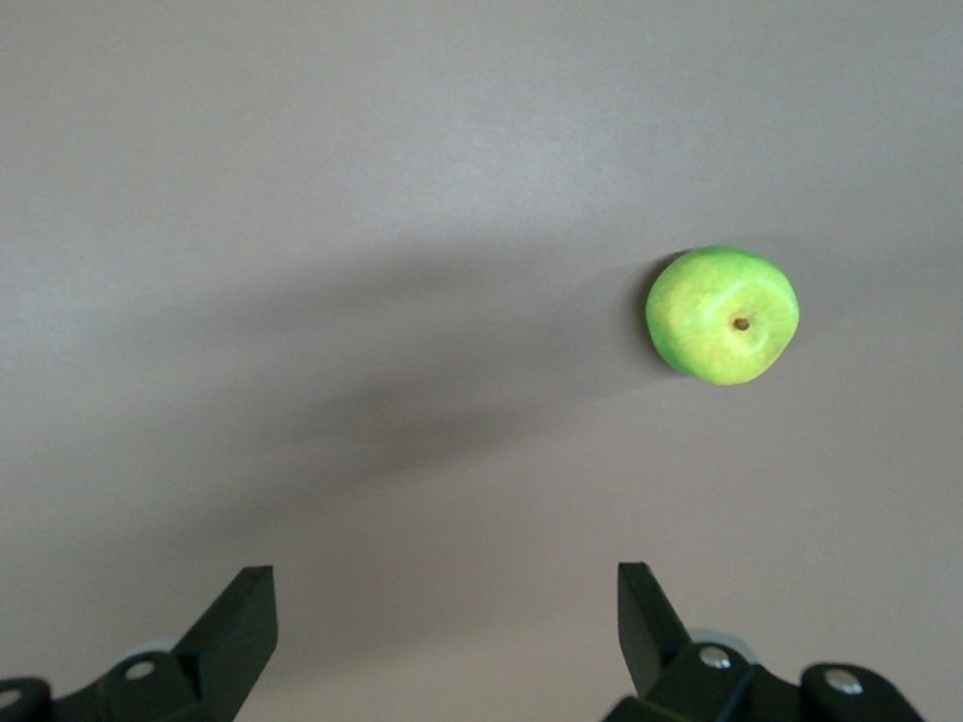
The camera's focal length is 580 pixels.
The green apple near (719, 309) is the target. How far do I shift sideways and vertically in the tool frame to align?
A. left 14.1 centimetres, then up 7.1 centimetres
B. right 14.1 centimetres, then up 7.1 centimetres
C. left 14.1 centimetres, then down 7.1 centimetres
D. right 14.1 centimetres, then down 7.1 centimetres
B

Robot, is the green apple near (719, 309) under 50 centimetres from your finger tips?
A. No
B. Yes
B

